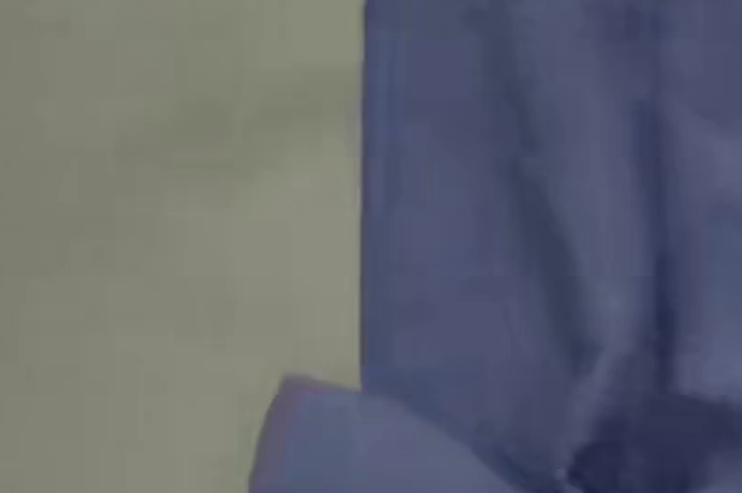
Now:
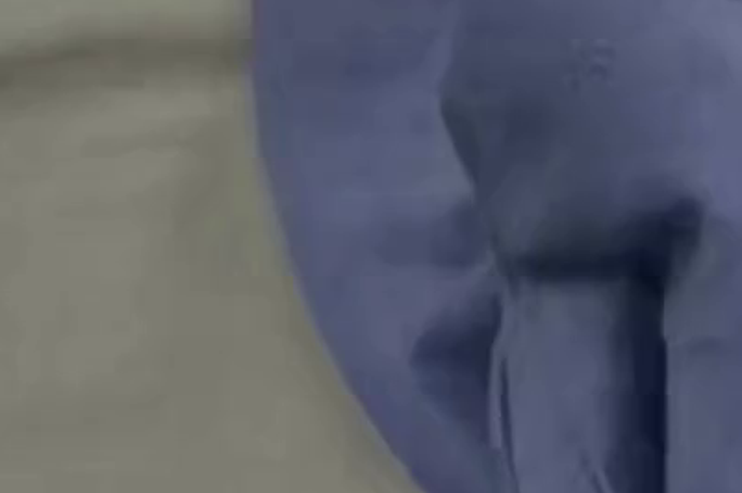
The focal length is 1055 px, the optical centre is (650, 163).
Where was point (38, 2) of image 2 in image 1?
out of view
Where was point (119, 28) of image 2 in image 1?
out of view
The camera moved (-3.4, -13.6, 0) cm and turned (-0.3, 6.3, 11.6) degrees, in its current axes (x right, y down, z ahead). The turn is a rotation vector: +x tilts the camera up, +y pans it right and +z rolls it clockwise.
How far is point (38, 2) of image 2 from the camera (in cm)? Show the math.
In image 1: out of view, so can't triangulate
Depth ~ 24.0 cm
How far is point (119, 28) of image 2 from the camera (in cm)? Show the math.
In image 1: out of view, so can't triangulate
Depth ~ 23.9 cm
